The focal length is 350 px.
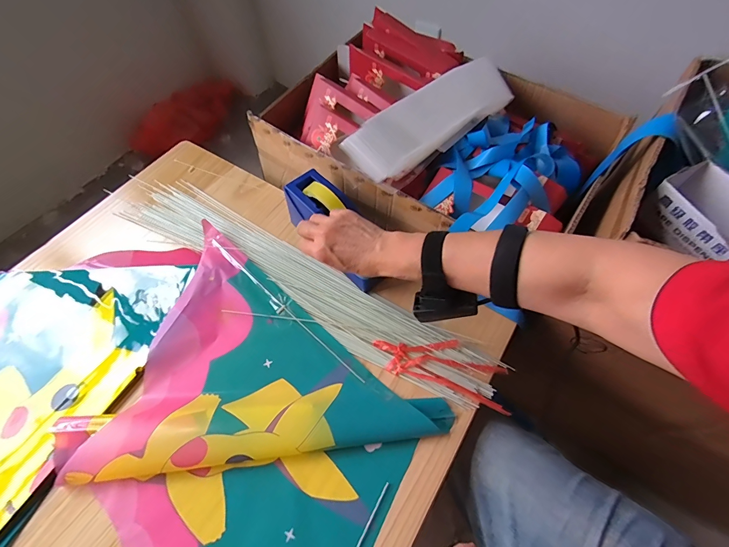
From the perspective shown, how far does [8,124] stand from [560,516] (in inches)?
73.28

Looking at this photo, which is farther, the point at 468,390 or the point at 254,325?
the point at 254,325

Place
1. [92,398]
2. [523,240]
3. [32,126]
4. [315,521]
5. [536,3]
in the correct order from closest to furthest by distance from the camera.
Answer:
[523,240] < [315,521] < [92,398] < [536,3] < [32,126]

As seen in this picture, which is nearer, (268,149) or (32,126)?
(268,149)

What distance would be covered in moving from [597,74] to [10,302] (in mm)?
1149

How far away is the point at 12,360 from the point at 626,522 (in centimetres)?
84.4

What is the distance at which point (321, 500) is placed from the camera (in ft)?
1.425

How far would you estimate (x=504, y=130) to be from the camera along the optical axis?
0.652 metres

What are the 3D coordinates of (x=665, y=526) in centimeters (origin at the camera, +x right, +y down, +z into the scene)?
(35.7, 30.1, 41.9)

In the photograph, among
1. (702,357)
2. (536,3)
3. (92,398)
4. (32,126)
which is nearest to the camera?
(702,357)

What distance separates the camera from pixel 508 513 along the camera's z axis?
438 millimetres

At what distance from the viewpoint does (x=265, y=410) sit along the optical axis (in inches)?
18.62

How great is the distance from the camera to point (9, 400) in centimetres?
49.1

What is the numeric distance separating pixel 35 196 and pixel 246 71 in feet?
3.241

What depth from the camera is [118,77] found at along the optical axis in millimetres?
1370

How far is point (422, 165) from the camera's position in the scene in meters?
0.574

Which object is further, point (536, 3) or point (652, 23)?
point (536, 3)

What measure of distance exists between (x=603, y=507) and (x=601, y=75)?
2.460 ft

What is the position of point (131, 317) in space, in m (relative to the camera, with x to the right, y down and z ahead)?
(-0.365, 0.069, 0.552)

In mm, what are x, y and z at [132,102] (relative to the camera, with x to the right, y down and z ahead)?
(-941, -694, 1436)

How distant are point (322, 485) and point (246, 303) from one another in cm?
28.5

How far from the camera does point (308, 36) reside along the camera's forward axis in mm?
1502

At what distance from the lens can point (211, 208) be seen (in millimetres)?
669
